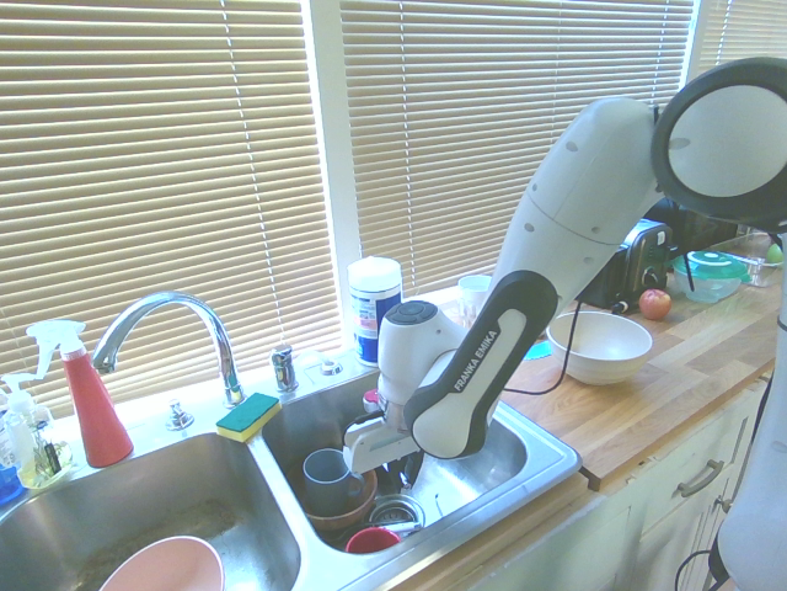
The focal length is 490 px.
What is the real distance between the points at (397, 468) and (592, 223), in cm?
49.4
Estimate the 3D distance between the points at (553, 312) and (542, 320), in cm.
1.6
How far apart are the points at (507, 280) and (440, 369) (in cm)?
16.6
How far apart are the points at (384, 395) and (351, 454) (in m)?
0.100
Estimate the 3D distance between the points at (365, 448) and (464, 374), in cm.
25.3
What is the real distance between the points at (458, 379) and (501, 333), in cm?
7.2
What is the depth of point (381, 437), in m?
0.692
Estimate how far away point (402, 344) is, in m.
0.614
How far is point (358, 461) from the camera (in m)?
0.689
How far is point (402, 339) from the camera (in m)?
0.612
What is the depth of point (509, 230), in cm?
48.8
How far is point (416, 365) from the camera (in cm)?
62.5
